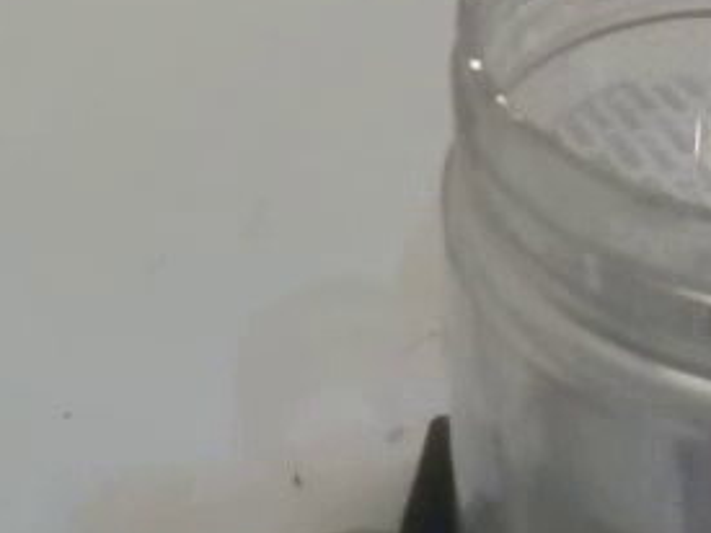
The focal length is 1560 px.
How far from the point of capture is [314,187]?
19.78 inches

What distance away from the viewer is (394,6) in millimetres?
563

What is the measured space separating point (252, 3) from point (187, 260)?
0.429 ft

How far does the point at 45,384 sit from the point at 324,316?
0.083 metres

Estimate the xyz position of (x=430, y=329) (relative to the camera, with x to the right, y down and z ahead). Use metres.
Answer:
(0.022, 0.018, 0.453)

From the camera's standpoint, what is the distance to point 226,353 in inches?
18.04

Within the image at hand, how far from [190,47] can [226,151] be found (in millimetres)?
61

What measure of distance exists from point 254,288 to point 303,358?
0.034 meters

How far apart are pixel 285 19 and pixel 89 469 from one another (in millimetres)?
201

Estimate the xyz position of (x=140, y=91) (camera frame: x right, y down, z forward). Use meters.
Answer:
(-0.075, -0.061, 0.550)

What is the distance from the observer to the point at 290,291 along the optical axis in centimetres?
47.2

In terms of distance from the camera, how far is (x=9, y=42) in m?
0.580

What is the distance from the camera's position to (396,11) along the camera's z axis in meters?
0.560

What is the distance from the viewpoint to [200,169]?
516 millimetres

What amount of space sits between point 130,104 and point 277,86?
52 millimetres

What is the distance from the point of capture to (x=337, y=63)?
544 millimetres

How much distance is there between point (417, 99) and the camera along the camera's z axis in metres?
0.525

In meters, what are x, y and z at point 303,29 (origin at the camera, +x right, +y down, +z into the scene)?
(-0.019, -0.085, 0.561)
